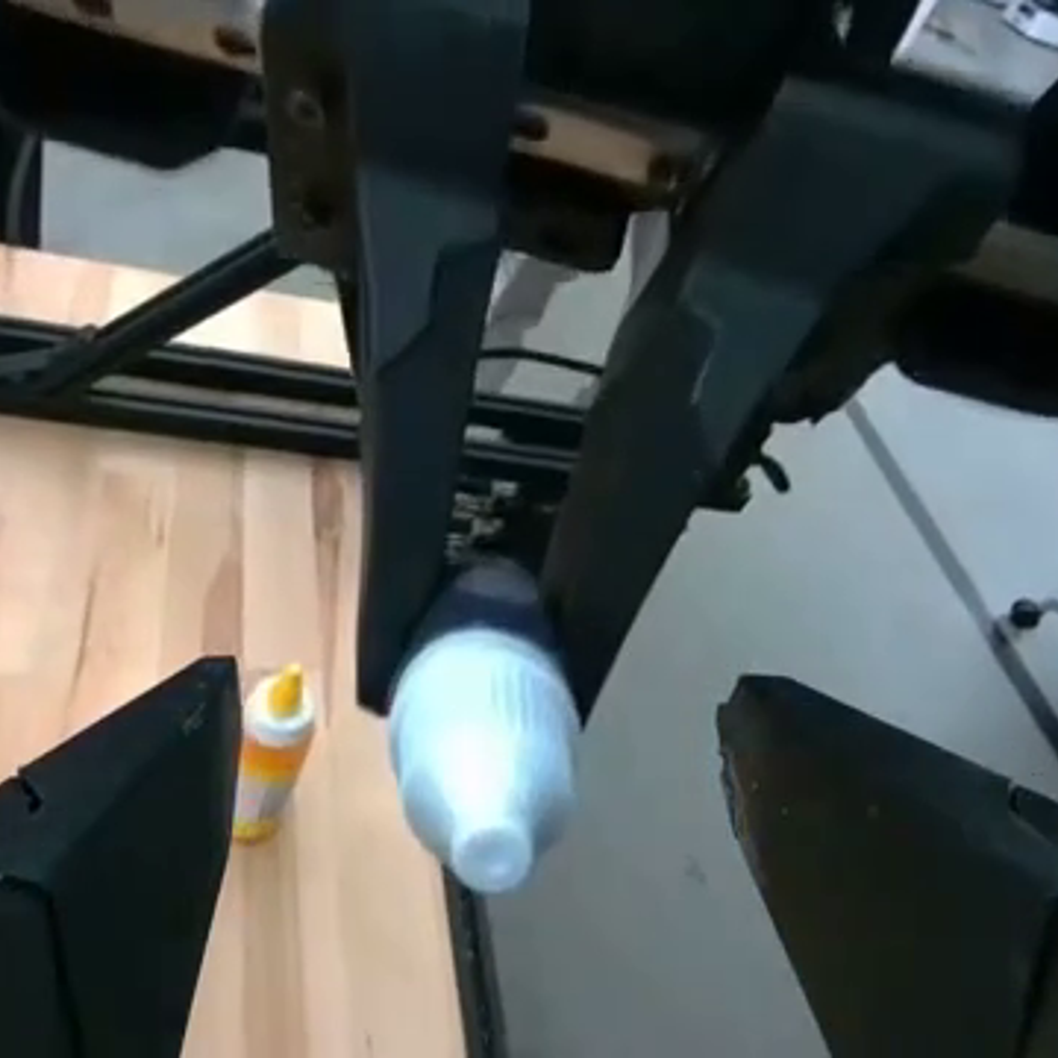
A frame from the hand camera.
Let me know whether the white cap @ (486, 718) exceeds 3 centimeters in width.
No.

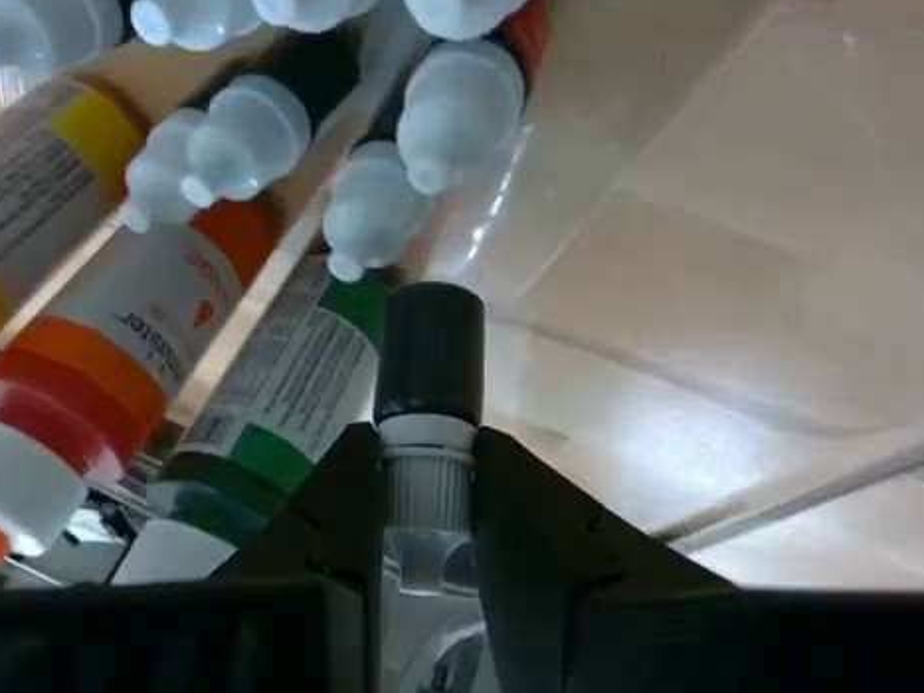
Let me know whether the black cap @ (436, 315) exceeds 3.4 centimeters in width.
No.

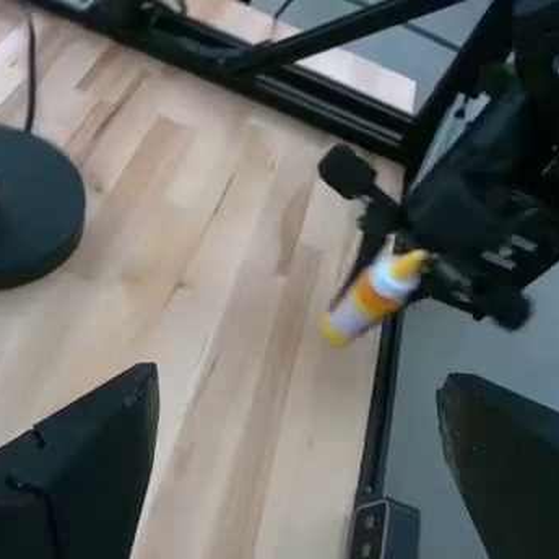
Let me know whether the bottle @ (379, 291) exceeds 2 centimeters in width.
Yes.

